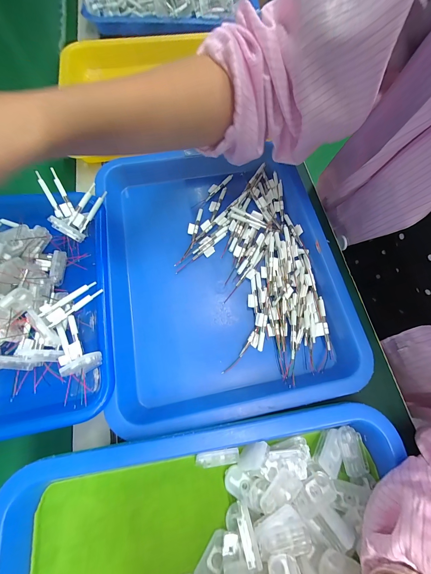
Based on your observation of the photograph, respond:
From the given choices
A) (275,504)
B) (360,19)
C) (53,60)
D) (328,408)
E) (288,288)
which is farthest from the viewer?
(53,60)

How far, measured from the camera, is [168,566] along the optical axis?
189 mm

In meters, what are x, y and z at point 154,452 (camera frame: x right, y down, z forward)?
(-0.050, 0.136, 0.193)

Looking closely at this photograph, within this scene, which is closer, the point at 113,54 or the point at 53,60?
the point at 113,54

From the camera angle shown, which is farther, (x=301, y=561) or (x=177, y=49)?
(x=177, y=49)

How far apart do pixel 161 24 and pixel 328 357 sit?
61.4 centimetres

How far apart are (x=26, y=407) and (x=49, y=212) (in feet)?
0.731

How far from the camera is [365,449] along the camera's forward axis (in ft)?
0.713

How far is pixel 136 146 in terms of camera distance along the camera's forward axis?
19.2cm

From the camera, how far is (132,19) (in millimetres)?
423

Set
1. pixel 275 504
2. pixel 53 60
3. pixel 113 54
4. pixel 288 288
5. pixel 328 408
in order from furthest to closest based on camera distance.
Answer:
pixel 53 60 > pixel 113 54 > pixel 288 288 > pixel 328 408 > pixel 275 504

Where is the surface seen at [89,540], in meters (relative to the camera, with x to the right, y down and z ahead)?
(-0.103, 0.207, 0.193)

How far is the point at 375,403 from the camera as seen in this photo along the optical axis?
24.5 cm

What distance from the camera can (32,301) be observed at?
0.740ft

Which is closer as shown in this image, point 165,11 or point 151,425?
point 151,425

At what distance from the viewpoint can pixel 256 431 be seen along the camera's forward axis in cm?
20.0

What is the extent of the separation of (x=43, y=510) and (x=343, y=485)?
256 millimetres

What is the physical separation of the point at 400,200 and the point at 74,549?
0.401m

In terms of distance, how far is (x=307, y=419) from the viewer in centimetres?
20.5

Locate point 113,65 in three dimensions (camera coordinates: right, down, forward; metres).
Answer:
(-0.181, -0.393, 0.418)

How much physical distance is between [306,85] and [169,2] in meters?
0.438

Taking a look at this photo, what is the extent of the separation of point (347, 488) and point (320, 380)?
0.292 feet

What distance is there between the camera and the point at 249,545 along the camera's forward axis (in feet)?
0.554
